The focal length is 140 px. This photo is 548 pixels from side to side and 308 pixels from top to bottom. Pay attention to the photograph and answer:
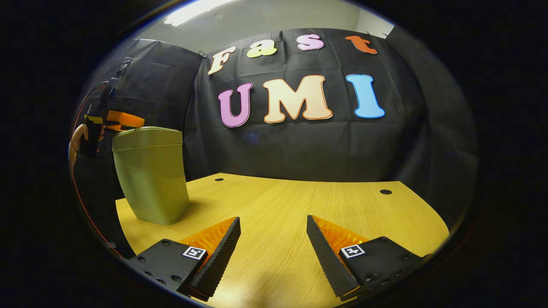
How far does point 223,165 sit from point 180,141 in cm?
63.7

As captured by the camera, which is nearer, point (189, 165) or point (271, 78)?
point (271, 78)

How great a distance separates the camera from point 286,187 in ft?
2.090

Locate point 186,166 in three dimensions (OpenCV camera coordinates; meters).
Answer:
(-0.969, 0.103, 1.244)

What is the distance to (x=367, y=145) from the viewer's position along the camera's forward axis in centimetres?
55.0

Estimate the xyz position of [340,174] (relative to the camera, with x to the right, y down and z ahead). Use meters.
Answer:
(0.336, 0.097, 0.640)

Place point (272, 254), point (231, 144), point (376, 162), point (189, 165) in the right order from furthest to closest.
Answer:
1. point (189, 165)
2. point (231, 144)
3. point (376, 162)
4. point (272, 254)

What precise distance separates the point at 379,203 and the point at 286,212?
0.332 meters

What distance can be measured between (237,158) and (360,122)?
800mm

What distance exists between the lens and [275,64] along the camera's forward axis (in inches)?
26.14

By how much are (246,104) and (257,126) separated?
190 millimetres

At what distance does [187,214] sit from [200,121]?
3.228ft

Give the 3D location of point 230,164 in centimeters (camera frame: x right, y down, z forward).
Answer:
(-33.4, 5.2, 95.6)

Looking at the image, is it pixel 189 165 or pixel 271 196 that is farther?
pixel 189 165

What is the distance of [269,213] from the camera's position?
1.269ft

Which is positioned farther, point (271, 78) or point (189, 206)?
point (271, 78)

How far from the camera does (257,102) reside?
759 millimetres

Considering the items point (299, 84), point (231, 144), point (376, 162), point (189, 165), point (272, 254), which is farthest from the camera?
point (189, 165)

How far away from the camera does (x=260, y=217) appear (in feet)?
1.201

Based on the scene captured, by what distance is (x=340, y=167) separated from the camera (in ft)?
2.073

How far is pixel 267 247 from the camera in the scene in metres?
0.227

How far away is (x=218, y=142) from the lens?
0.965 metres

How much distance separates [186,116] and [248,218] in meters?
1.318
